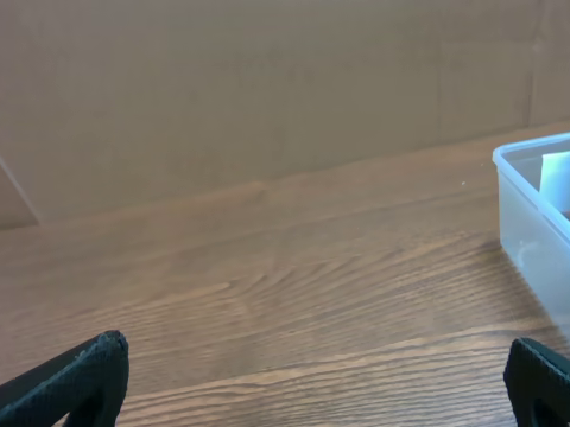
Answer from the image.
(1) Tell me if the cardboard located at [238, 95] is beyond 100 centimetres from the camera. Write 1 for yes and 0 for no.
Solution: 0
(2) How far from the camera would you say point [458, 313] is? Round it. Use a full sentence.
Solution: The camera depth at point [458, 313] is 30 centimetres.
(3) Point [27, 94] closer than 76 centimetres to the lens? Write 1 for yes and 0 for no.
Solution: 1
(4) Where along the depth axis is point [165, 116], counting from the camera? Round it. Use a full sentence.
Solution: The estimated depth of point [165, 116] from the camera is 57 centimetres.
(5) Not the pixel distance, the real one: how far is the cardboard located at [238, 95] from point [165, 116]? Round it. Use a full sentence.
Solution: The real-world distance between the cardboard located at [238, 95] and point [165, 116] is approximately 11 centimetres.
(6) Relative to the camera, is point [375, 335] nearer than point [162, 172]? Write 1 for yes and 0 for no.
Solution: 1
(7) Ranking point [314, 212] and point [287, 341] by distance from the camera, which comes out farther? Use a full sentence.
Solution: Looking at point [314, 212] and point [287, 341], the one further back is point [314, 212].
